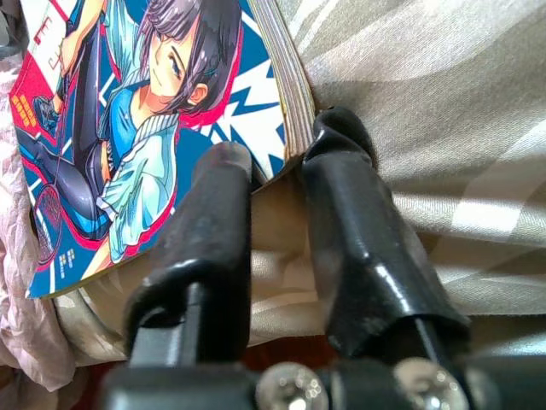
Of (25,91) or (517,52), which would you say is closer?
(517,52)

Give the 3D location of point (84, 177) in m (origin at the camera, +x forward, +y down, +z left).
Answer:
(0.182, -0.012, 0.100)

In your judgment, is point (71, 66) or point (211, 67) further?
point (71, 66)

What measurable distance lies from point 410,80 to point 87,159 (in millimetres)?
164

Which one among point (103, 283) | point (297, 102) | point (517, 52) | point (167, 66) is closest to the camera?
point (517, 52)

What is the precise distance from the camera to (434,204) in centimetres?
8.4

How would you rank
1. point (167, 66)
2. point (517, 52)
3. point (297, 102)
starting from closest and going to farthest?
point (517, 52)
point (297, 102)
point (167, 66)

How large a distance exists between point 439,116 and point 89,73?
170 millimetres

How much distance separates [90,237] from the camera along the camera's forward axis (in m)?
0.176

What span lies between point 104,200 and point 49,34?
0.367ft

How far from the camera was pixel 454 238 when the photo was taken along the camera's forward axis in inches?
3.35

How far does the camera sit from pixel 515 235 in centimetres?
7.8

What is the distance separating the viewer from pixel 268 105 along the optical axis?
0.099 m

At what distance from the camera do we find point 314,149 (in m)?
0.089

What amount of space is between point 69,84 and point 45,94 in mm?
33

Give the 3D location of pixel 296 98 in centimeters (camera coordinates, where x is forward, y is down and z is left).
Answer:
(9.6, -2.8, -0.7)

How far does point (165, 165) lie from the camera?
0.440 ft

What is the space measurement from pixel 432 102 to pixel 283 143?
0.038m

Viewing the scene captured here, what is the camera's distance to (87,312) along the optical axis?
201mm

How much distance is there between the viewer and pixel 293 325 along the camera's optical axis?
11.8 cm

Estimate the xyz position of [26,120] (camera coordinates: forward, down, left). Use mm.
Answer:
(227, -54, 164)

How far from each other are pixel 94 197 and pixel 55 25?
105mm

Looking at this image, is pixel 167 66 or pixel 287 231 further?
pixel 167 66
